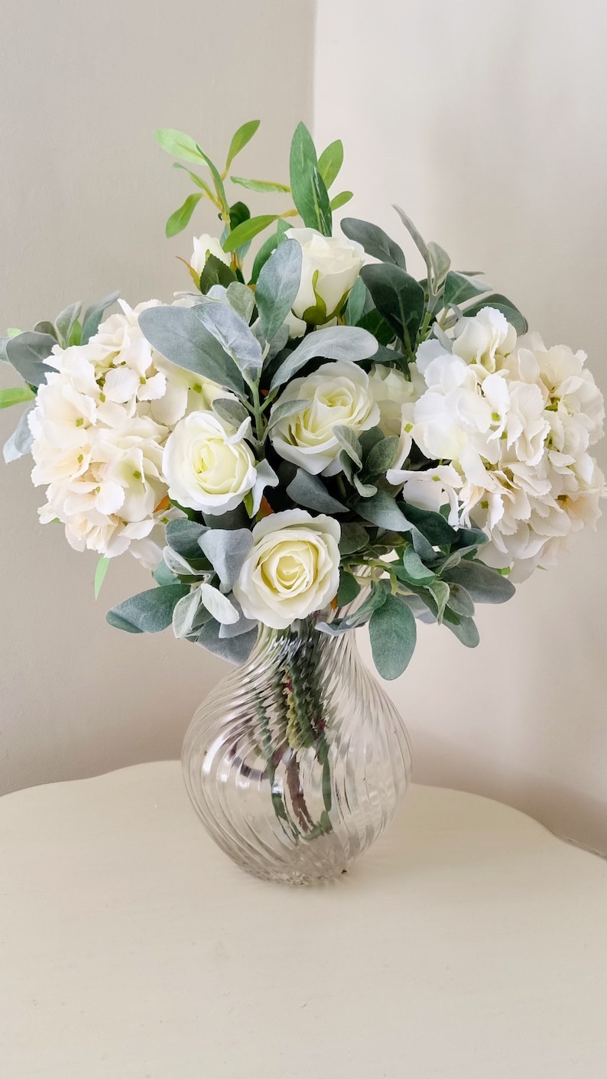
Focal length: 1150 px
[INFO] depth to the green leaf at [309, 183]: 81.8 cm
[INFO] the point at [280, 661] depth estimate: 89.6 cm
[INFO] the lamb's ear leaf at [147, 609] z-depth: 79.7 cm
